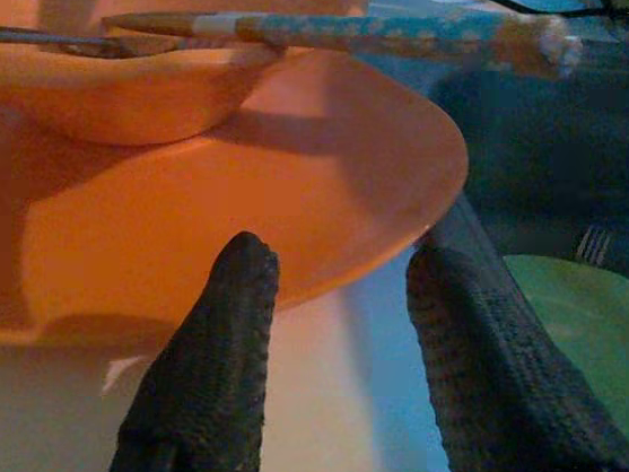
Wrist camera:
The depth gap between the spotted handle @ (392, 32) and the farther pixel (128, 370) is 0.026 m.
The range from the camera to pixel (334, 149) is 0.186 m.
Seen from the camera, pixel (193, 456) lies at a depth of 0.054 m.
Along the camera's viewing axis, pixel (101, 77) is 0.103 m out.
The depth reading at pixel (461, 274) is 0.080 m.
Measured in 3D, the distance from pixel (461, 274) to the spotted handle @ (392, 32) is 0.050 m.
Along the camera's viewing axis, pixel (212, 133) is 0.184 m out.
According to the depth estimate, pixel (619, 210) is 0.427 m from the camera.
